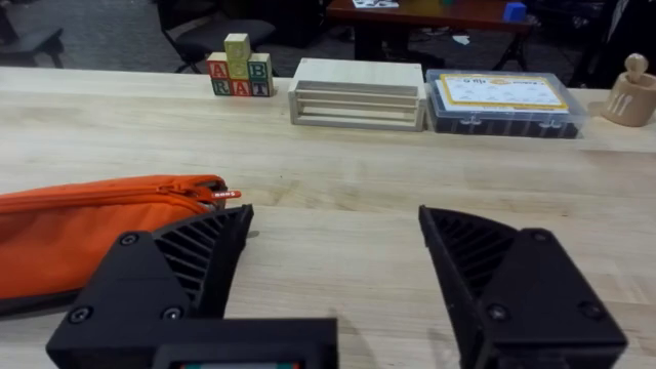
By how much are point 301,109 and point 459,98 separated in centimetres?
22.1

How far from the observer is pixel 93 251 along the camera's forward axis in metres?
0.293

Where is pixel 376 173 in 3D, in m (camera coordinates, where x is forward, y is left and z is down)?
(0.454, -0.054, -0.006)

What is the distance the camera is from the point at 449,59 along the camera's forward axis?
113.42 inches

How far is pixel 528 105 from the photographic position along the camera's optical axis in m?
0.512

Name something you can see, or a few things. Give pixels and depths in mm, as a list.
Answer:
- bag [83, 219]: 292 mm

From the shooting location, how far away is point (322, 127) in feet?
1.742

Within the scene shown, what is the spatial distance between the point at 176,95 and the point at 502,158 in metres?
0.494

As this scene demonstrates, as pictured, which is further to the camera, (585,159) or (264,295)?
(585,159)

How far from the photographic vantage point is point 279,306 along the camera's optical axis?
0.319m

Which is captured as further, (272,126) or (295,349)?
(272,126)

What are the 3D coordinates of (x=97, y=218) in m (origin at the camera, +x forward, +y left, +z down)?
(0.294, 0.184, 0.031)

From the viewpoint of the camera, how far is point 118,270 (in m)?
0.127

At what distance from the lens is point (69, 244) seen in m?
0.290

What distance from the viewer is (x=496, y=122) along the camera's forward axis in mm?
505

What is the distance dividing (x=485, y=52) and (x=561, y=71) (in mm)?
734

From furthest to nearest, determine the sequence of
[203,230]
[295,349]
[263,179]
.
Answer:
1. [263,179]
2. [203,230]
3. [295,349]

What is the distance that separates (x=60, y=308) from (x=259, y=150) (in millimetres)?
264
